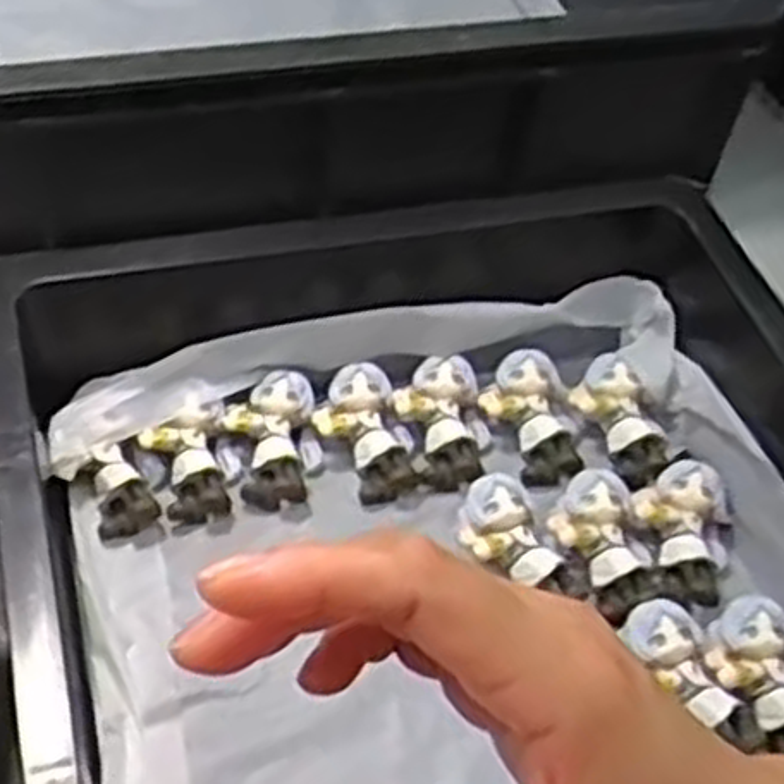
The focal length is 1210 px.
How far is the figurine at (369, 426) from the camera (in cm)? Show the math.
Endpoints: (343, 366), (384, 504)
Actual size ≈ 6.1 cm
Apparent size = √((384 − 343)² + (504 − 366)²) = 144 px
Depth = focal length × actual size ÷ apparent size = 1210 × 6.1 ÷ 144 = 51.3 cm
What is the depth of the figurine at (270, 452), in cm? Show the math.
Endpoints: (271, 371), (271, 512)
Actual size ≈ 5.9 cm
Apparent size = 512 − 371 = 141 px
Depth = focal length × actual size ÷ apparent size = 1210 × 5.9 ÷ 141 = 50.6 cm
